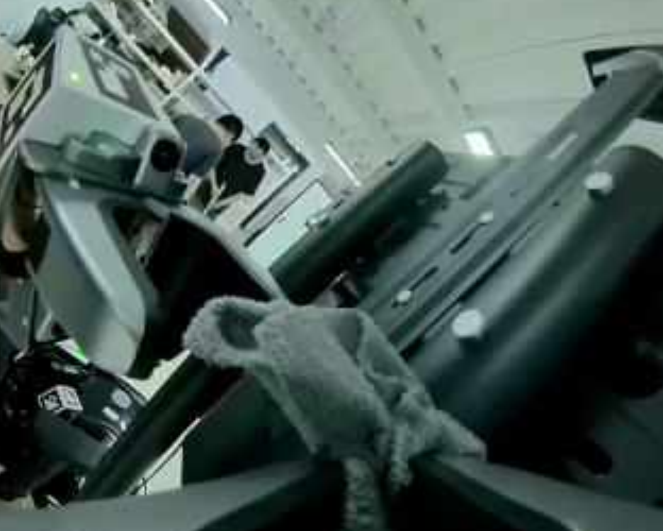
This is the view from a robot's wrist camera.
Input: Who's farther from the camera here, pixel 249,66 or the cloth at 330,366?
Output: pixel 249,66
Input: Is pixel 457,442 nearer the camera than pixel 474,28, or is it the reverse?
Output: pixel 457,442
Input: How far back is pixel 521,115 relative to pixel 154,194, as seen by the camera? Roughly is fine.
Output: 163 centimeters
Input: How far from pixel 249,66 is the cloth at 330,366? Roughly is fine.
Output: 541 centimeters
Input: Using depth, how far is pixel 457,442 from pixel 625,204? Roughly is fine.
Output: 12 centimeters
